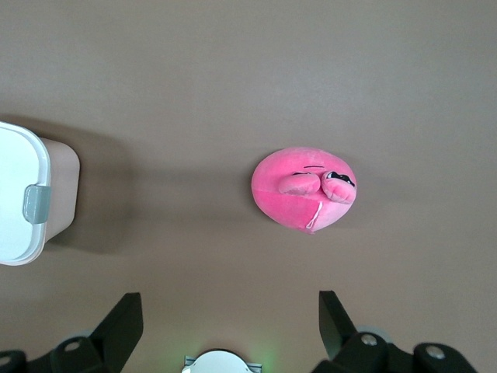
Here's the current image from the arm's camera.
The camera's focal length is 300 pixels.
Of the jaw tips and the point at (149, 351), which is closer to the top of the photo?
The jaw tips are nearer the top of the photo than the point at (149, 351).
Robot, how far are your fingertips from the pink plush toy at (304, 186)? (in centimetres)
Looks like 28.8 cm.
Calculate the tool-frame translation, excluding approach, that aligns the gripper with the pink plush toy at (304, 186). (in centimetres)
It's 9.1 cm right and 3.0 cm up.
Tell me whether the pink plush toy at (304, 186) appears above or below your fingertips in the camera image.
The pink plush toy at (304, 186) appears above the fingertips in the camera image.
